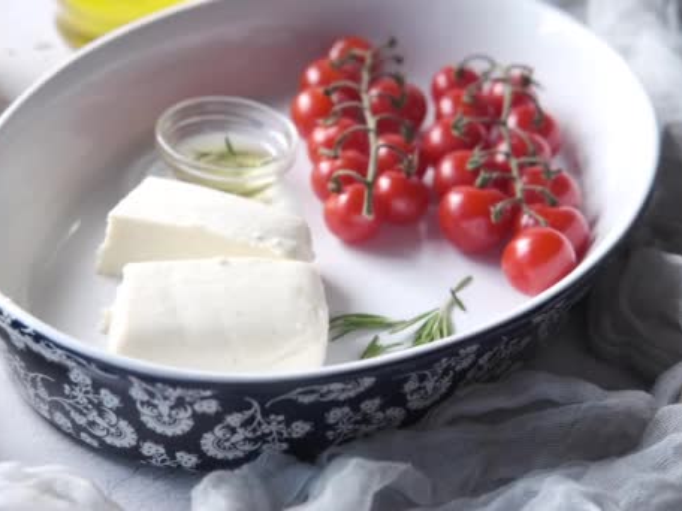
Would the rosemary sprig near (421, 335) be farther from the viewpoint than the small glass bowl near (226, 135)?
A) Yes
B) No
B) No
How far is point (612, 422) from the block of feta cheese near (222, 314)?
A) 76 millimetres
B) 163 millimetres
B) 163 millimetres
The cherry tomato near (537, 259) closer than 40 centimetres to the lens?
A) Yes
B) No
B) No
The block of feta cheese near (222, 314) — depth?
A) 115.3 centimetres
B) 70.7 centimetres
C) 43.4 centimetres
B) 70.7 centimetres
